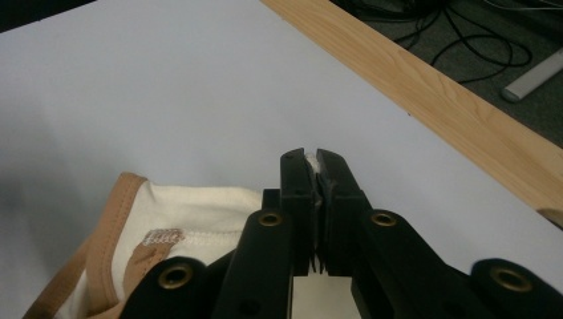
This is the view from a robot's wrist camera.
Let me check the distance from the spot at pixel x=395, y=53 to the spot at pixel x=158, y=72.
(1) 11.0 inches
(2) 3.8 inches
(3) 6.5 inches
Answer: 1
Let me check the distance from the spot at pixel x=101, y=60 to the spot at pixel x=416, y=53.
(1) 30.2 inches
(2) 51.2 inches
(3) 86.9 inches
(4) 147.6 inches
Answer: 2
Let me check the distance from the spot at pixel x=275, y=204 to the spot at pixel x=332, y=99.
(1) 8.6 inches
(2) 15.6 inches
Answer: 1
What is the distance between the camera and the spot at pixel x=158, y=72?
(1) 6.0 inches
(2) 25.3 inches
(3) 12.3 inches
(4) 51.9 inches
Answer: 3
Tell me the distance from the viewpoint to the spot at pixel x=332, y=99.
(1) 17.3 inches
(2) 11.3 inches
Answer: 2
